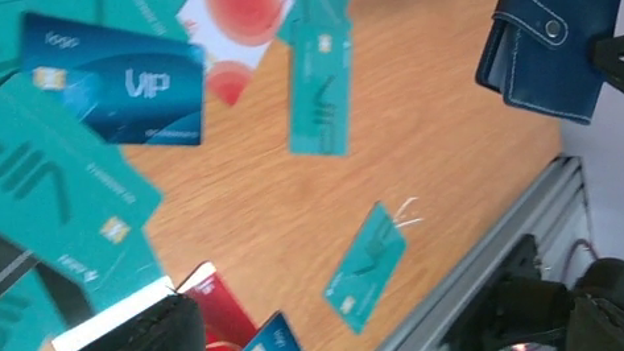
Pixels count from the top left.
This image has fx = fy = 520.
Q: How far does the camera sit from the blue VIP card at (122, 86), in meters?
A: 0.242
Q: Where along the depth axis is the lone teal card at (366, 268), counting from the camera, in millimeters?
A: 381
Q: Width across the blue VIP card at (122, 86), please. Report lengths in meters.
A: 0.050
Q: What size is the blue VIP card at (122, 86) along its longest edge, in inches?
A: 3.3
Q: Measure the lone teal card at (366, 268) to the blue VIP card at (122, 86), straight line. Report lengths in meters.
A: 0.214
